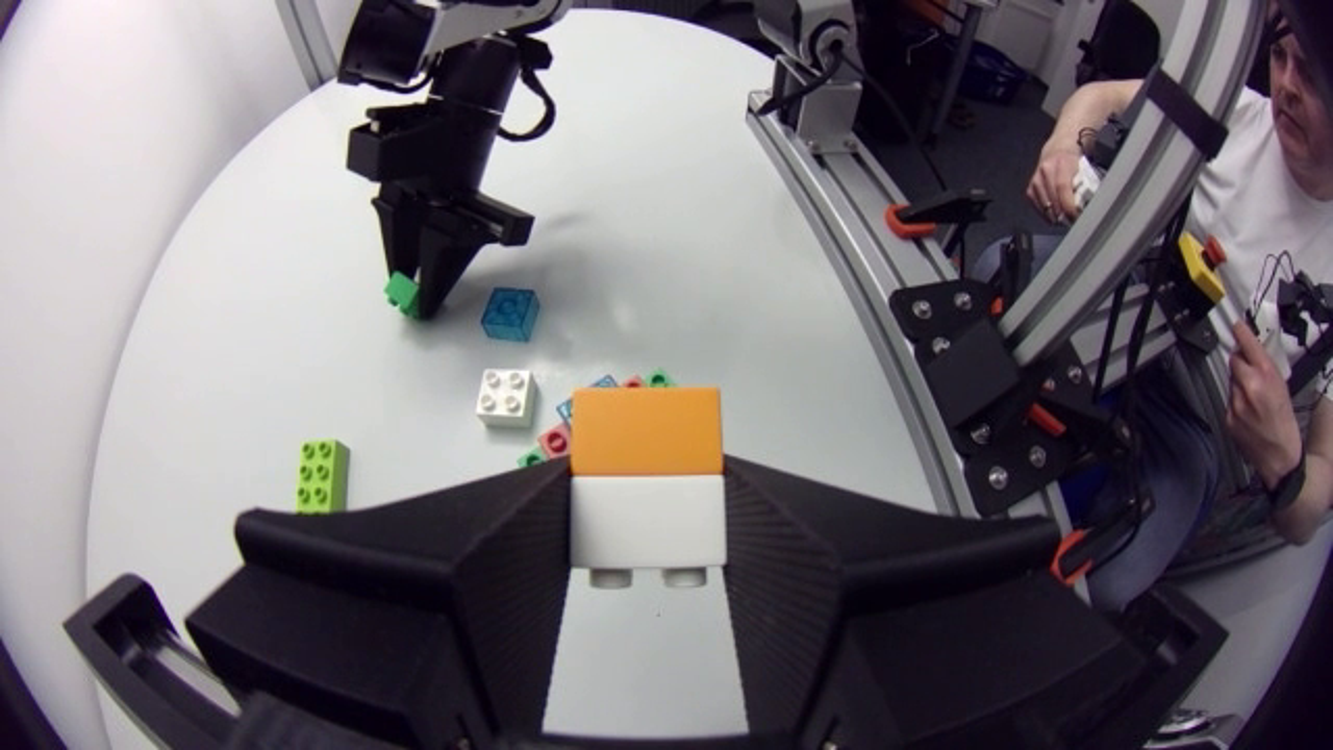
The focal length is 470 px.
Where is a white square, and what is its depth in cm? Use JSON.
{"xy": [507, 394], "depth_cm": 27.9}
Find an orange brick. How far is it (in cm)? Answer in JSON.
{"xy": [650, 428], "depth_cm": 9.9}
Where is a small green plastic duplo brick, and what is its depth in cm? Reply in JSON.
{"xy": [321, 488], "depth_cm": 24.2}
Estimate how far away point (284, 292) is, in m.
0.363
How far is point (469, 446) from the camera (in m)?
0.281
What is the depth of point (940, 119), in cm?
145.7
